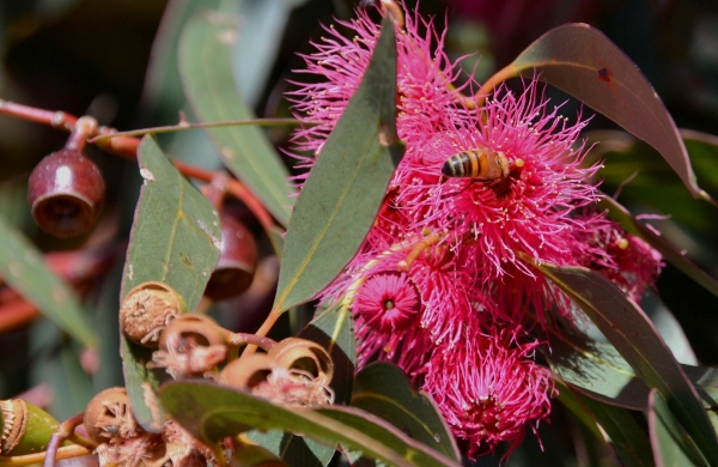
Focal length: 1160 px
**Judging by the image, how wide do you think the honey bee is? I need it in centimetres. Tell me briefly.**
Around 0.5cm across.

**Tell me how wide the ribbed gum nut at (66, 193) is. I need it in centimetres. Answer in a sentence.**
It's about 1.4cm across.

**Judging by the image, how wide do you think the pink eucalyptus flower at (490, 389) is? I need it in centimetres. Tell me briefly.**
roughly 2.3cm

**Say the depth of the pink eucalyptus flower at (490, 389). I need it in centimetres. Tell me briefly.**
Depth: 20.9cm.

